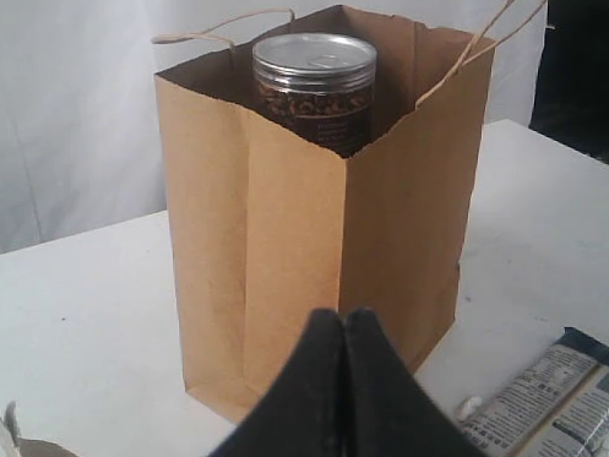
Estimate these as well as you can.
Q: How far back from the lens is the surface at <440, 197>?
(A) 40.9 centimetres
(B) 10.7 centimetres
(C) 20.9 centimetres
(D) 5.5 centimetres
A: A
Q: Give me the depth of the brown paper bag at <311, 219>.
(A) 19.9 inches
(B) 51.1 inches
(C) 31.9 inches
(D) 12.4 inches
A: D
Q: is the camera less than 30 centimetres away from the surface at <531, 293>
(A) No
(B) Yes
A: A
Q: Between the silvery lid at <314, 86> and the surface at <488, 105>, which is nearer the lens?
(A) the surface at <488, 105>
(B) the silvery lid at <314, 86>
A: B
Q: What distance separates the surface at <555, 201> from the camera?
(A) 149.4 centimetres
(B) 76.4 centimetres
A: B
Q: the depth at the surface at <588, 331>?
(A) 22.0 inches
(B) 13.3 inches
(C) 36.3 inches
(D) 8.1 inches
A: A
